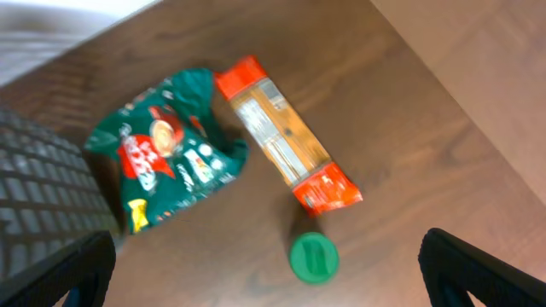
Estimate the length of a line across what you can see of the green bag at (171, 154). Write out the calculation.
Physical size ≈ 17.7 cm
Endpoints: (140, 95), (196, 202)
Size in the image = √((196 - 140)² + (202 - 95)²) = 121 px
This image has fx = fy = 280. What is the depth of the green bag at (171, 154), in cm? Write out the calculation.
Depth = focal length · physical size / size in the image = 280 · 17.7 / 121 = 41.0 cm
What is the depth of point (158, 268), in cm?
44.7
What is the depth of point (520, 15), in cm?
34.0
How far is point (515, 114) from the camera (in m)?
0.412
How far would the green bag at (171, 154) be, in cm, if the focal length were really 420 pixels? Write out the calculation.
Depth = focal length · physical size / size in the image = 420 · 17.7 / 121 = 61.4 cm
